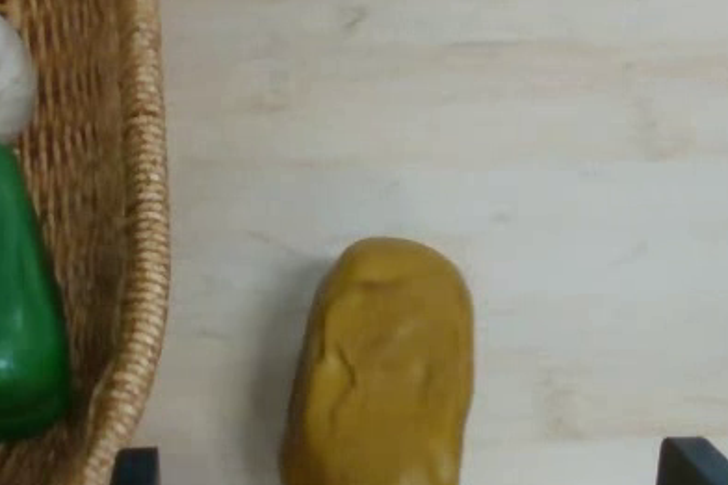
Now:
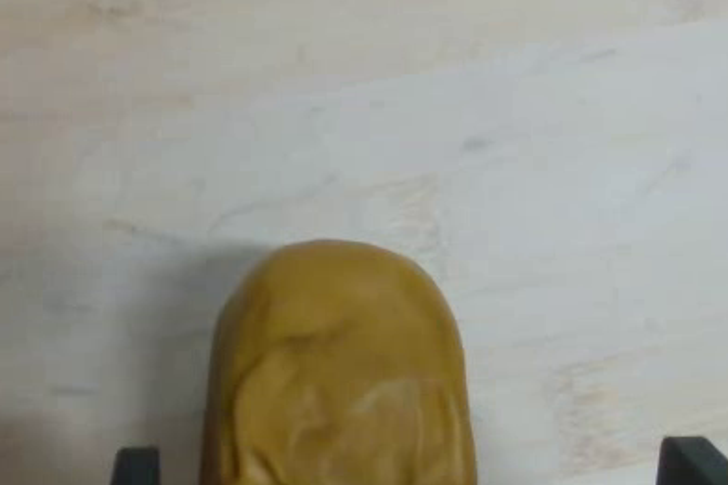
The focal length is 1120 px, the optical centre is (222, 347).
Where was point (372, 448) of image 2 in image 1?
[408, 353]
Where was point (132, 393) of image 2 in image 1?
[251, 341]
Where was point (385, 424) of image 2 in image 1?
[418, 341]
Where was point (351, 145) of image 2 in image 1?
[417, 208]
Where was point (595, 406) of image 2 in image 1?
[566, 398]
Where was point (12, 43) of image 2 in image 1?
[205, 117]
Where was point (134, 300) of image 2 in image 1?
[261, 283]
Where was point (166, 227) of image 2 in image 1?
[288, 241]
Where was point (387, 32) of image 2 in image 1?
[449, 142]
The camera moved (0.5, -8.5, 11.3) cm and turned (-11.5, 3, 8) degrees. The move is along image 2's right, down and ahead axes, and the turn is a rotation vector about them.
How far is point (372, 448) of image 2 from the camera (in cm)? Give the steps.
In image 1: (408, 353)
Lens distortion: small
Without the rotation = (408, 353) rotated by (11.5, -3, -8) degrees = (335, 104)
Shift in y = 104 - 448 = -344 px
Pixels from centre = 104 - 347 = -243 px
Depth = (focal length * move down - pixels from centre * move ahead) / shift = (1120 * (-8.5) - (-243) * 11.3) / (-344) = (-9520 - (-2745.9)) / (-344) = -6774.1 / (-344) = 19.7 cm
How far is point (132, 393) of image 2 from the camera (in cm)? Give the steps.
In image 1: (251, 341)
Lens distortion: small
Without the rotation = (251, 341) rotated by (11.5, -3, -8) degrees = (175, 114)
Shift in y = 114 - 393 = -279 px
Pixels from centre = 114 - 347 = -233 px
Depth = (focal length * move down - pixels from centre * move ahead) / shift = (1120 * (-8.5) - (-233) * 11.3) / (-279) = (-9520 - (-2632.9)) / (-279) = -6887.1 / (-279) = 24.7 cm
